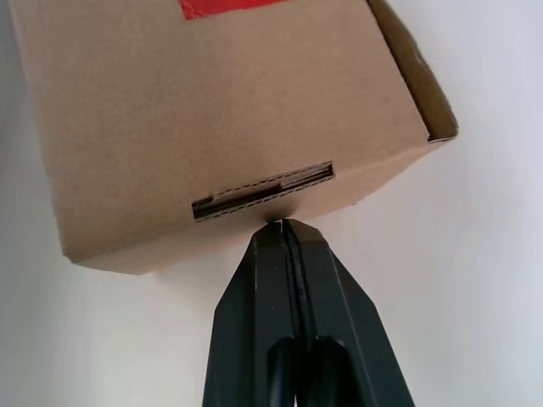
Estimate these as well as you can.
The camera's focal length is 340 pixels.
The spot at 316,75 — depth? [inches]
3.4 inches.
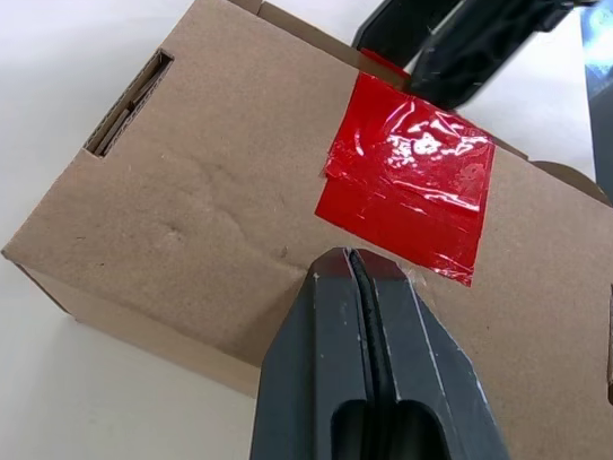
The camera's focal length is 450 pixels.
The spot at 500,53 — depth? [inches]
5.9 inches.
